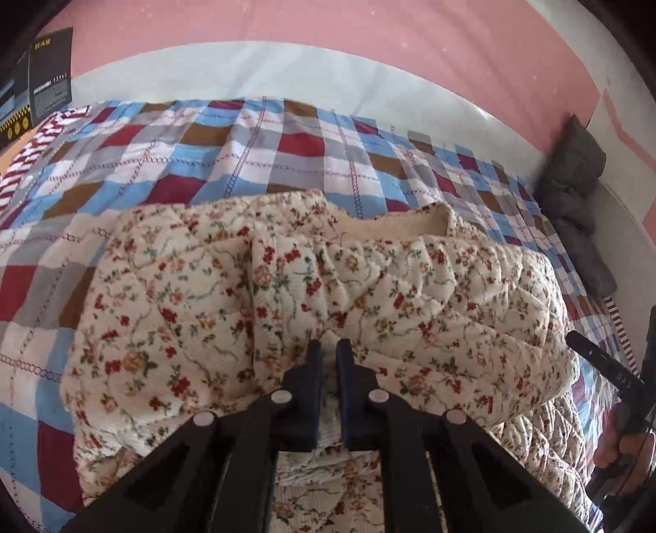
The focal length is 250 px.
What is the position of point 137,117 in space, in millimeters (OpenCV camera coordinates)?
(-358, -314, 302)

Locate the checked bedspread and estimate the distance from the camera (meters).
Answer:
[246,156], 0.305 meters

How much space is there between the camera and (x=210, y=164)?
28.8cm

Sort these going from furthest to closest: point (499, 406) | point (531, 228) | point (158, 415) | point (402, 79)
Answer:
point (531, 228) → point (402, 79) → point (499, 406) → point (158, 415)

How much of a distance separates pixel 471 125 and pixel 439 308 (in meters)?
0.690

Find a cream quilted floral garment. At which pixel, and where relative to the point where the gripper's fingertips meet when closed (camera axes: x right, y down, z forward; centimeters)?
(369, 295), offset (2.4, -2.7, 0.4)

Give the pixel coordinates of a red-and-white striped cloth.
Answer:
[37,139]

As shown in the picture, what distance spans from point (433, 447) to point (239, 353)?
0.095 metres

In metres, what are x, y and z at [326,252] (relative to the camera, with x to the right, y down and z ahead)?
(0.001, -0.016, 0.143)

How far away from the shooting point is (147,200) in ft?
0.753

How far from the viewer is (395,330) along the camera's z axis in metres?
0.128

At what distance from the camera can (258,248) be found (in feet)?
0.421

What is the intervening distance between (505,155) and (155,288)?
0.928 meters

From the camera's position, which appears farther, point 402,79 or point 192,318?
point 402,79

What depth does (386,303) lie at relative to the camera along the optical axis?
0.133m

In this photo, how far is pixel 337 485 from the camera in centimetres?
10.6

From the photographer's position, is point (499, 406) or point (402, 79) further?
point (402, 79)

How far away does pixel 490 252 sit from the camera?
164 mm

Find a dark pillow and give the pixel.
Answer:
(574, 172)

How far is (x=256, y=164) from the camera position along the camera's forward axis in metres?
0.302

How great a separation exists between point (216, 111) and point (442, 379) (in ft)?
1.686
